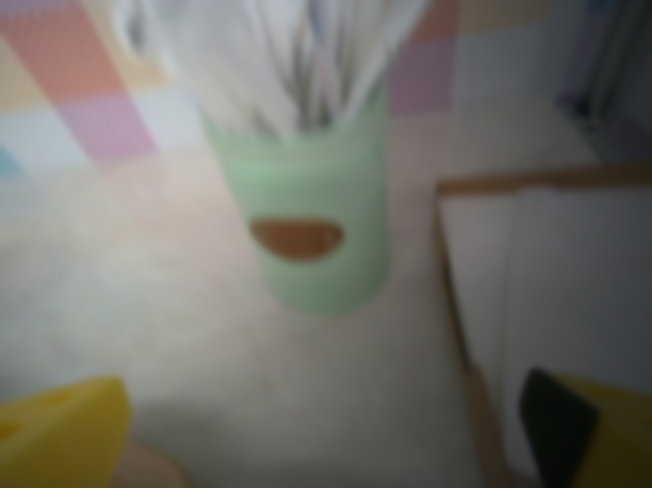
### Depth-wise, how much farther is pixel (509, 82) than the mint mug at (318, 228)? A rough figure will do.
217mm

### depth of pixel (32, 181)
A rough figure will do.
485mm

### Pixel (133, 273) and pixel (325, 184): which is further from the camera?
pixel (133, 273)

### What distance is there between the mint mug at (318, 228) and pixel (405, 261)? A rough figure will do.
122mm

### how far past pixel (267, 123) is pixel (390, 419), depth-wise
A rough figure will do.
70mm

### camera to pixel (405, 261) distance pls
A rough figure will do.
327mm

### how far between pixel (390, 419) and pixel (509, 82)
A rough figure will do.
392mm

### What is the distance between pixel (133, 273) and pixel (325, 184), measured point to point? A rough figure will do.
237mm

